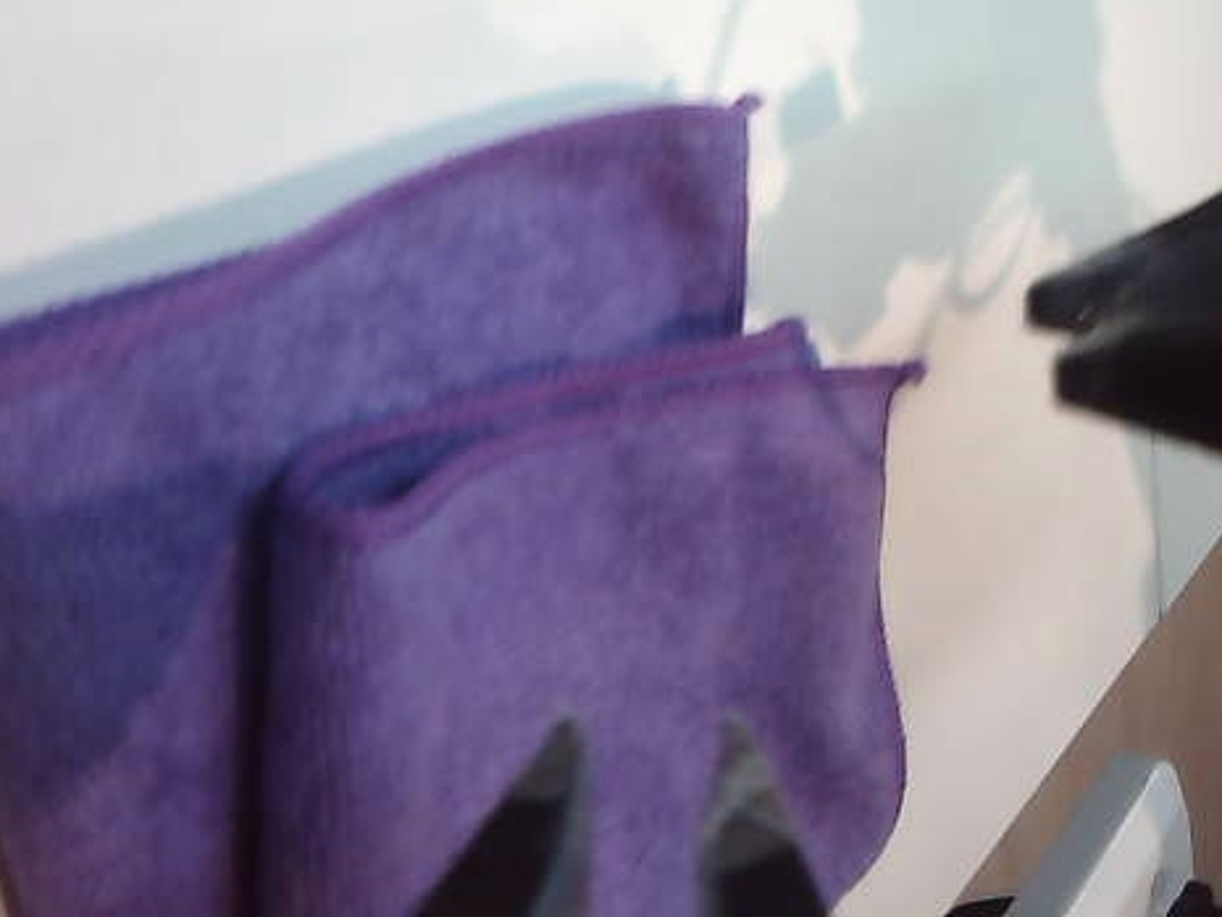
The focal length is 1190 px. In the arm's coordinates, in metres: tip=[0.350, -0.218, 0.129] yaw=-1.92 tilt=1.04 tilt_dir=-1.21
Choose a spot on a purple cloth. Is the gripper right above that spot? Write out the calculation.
Purple cloth: pixel (645, 568)
Spot straight below the gripper: (179, 633)
Error right in the picture ~ 0.078 m
Error up in the picture ~ 0.001 m
Picture right, in the arm's axes = (cos(yaw), sin(yaw)) = (cos(-1.92), sin(-1.92)) = (-0.342, -0.940)
Picture up, in the arm's axes = (-sin(yaw), cos(yaw)) = (0.940, -0.342)
Move = error right * picture right + error up * picture up = 0.078 * (-0.342, -0.940) + 0.001 * (0.940, -0.342) = (-0.026, -0.074) m
New position = tip + move = (0.350, -0.218) + (-0.026, -0.074) = (0.324, -0.292) m
Distance to move = sqrt((-0.026)**2 + (-0.074)**2) = 0.078 m
Lined up (within 0.02 m)? 0.078 >= 0.02, so no
